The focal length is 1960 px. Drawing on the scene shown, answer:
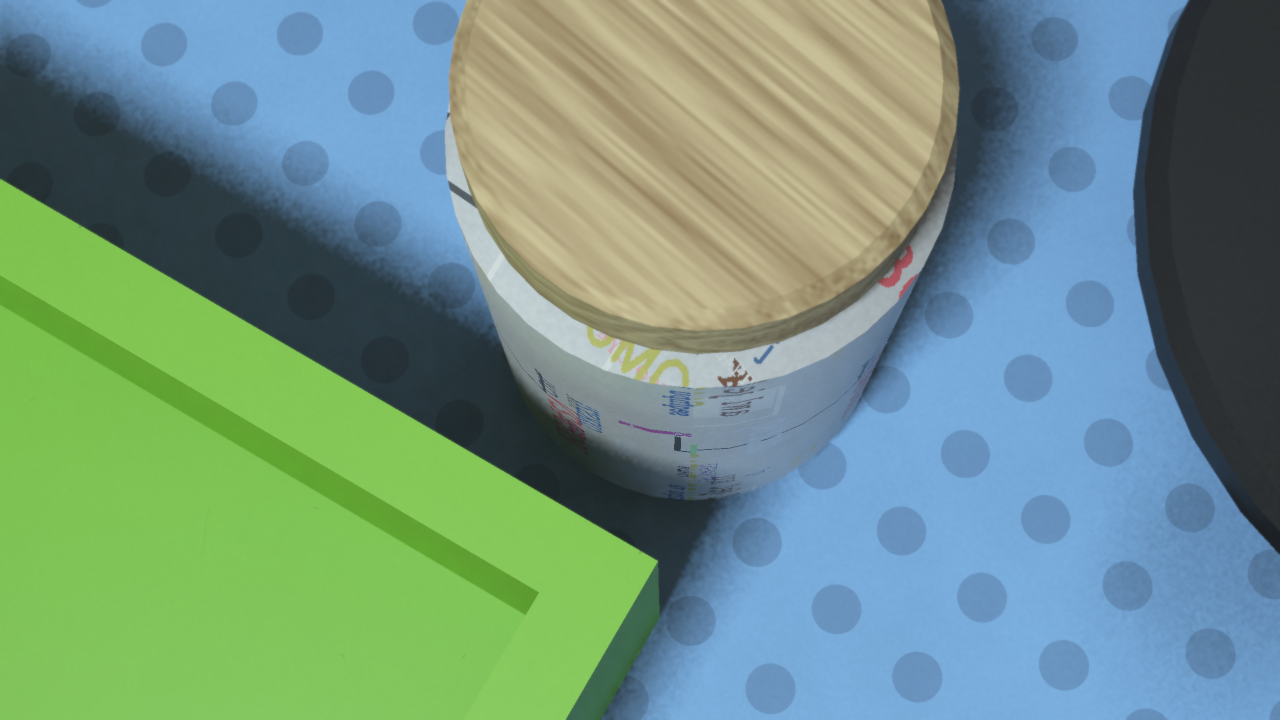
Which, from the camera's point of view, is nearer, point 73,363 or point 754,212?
point 754,212

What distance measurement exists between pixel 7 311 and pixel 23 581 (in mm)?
44

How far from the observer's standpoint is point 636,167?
8.18 inches

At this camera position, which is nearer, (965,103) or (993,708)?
(993,708)

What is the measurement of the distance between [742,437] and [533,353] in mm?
32

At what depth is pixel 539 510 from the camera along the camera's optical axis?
0.776 ft

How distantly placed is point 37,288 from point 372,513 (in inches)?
2.33

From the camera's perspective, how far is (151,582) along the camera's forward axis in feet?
1.009

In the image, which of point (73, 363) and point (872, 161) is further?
point (73, 363)

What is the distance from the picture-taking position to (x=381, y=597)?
12.07 inches

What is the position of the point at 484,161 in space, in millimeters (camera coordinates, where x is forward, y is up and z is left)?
(208, 21, 17)

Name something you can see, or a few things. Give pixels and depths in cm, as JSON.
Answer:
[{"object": "jar", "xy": [699, 217], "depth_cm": 20.6}]

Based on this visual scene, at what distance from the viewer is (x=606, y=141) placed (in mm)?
208

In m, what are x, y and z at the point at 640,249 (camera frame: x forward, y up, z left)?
(0.206, 0.012, 0.000)

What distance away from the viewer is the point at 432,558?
303mm

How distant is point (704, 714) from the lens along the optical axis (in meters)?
0.305

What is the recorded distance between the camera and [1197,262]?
0.305 meters
